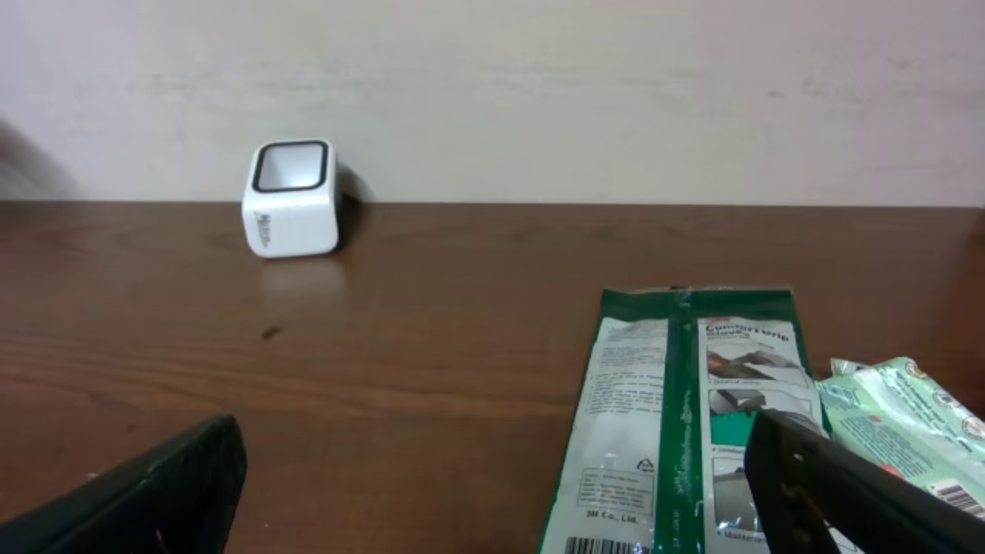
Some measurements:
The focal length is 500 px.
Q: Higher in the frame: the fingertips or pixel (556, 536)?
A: the fingertips
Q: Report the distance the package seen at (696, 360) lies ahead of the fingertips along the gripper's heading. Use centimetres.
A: 18.4 cm
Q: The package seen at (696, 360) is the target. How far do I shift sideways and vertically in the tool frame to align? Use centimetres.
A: right by 12.6 cm / down by 10.3 cm
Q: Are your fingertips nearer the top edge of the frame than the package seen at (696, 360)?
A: no
